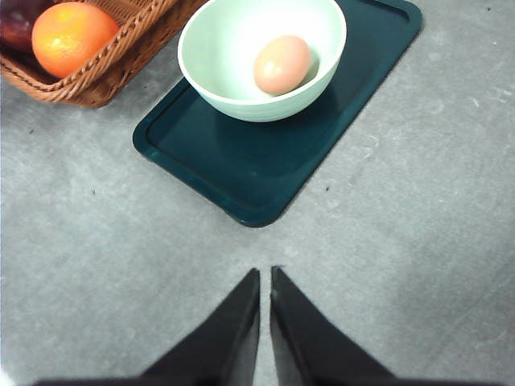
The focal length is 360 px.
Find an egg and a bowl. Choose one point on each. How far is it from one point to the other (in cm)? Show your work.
Egg: pixel (282, 64), depth ~ 29.4 cm
Bowl: pixel (224, 36), depth ~ 32.3 cm
Difference in the image plane ~ 6.1 cm
Depth difference = 32.3 - 29.4 = 2.9 cm
Total distance = sqrt(difference in the image plane**2 + depth difference**2) = sqrt(6.1**2 + 2.9**2) = 6.8 cm
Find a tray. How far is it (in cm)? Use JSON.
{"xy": [247, 166], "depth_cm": 30.9}
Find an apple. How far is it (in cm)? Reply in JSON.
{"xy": [18, 14], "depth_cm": 34.7}
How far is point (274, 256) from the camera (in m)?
0.277
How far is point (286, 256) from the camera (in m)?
0.275
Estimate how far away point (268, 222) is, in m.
0.284
